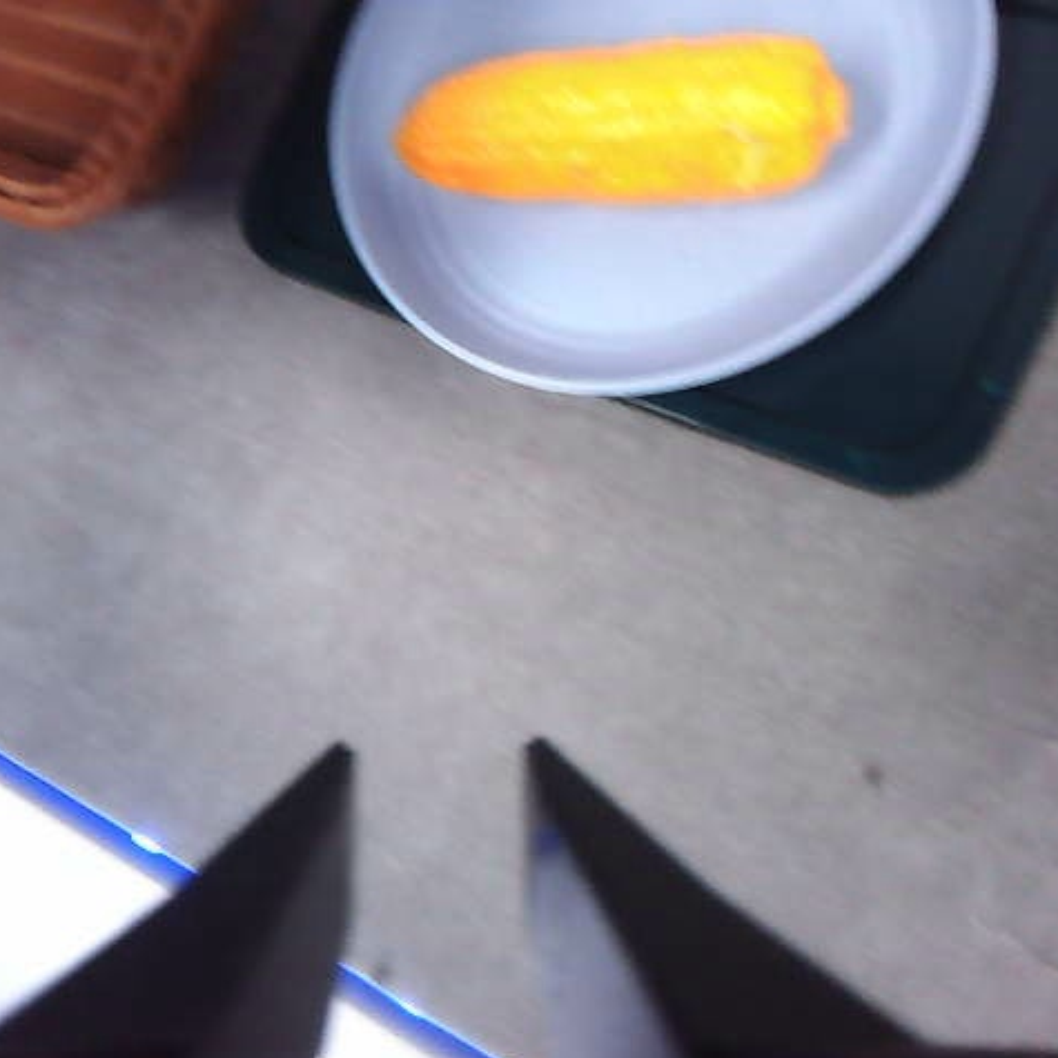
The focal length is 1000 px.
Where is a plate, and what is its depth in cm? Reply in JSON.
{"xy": [566, 299], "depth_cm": 33.2}
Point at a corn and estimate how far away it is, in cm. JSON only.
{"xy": [671, 121], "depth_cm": 28.4}
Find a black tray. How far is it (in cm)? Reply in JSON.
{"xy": [889, 402], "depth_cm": 29.9}
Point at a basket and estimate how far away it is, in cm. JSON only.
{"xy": [43, 112], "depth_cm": 40.3}
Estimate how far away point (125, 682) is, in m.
0.365
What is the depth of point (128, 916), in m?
0.351
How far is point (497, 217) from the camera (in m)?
0.343
